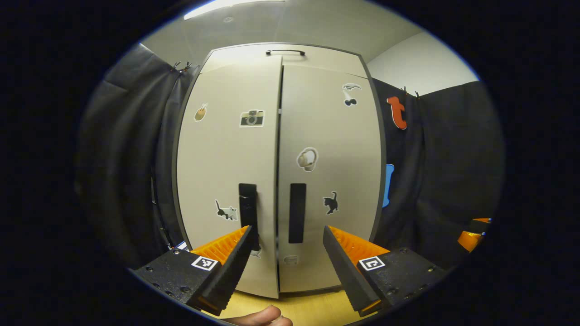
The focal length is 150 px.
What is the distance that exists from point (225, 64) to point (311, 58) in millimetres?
254

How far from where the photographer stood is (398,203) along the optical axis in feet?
2.303

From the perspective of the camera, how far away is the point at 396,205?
70.2 cm

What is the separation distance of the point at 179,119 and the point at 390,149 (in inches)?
39.48

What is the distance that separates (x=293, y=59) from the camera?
31.4cm

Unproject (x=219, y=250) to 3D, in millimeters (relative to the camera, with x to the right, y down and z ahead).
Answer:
(-56, 77, 87)

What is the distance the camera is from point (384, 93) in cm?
72.1

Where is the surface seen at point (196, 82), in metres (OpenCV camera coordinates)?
(-0.255, -0.258, 0.274)

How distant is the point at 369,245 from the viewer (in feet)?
0.299

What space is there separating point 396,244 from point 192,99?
4.653ft

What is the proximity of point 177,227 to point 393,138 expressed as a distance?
1.422 metres

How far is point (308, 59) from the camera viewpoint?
0.316 metres

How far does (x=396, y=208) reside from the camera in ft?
2.300

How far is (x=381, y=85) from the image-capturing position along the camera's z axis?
2.364ft

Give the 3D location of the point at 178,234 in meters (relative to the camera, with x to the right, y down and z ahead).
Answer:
(-0.646, 0.457, 0.564)

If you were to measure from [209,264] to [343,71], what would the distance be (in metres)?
0.502

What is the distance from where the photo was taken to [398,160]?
72.1cm

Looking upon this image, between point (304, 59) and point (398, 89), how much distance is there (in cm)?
95.5
